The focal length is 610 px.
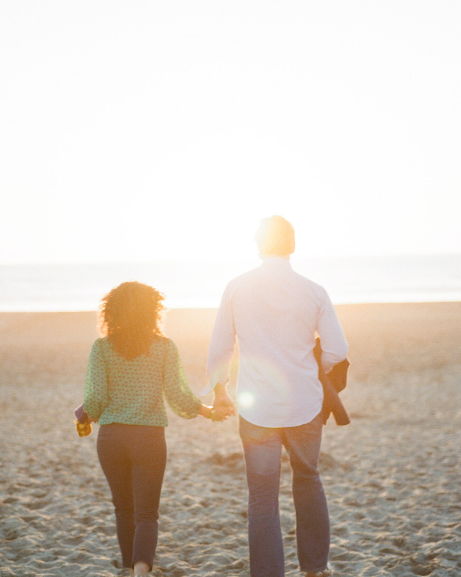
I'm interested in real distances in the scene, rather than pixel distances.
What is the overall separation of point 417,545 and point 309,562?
47.1 inches

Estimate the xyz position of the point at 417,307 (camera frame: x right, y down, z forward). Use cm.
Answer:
(726, 77, 2392)

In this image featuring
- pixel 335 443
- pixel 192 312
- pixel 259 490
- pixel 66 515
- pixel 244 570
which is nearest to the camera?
pixel 259 490

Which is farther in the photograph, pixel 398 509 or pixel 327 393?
pixel 398 509

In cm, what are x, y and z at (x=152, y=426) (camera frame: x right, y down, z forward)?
(-46, 82, 363)

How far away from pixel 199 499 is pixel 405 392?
6155 mm

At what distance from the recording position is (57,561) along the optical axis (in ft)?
14.9

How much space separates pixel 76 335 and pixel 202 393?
16.0 m

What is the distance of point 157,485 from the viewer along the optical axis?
3.67m

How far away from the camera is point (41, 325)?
21296 millimetres

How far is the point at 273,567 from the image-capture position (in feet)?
12.0

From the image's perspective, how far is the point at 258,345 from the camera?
3.63m

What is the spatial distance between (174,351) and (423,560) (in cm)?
245

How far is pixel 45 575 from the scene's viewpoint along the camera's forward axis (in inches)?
169

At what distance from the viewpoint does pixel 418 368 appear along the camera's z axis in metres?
13.1

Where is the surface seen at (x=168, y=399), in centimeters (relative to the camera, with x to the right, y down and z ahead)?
(-38, 69, 378)

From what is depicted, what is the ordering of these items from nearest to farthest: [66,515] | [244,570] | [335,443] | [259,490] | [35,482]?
[259,490] < [244,570] < [66,515] < [35,482] < [335,443]

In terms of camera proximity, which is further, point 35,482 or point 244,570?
point 35,482

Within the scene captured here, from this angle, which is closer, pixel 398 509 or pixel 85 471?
pixel 398 509

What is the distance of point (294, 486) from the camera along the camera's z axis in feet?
12.5

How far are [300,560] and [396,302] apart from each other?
2460 cm

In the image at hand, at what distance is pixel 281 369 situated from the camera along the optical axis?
3586 mm

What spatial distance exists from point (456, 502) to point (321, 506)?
240 cm
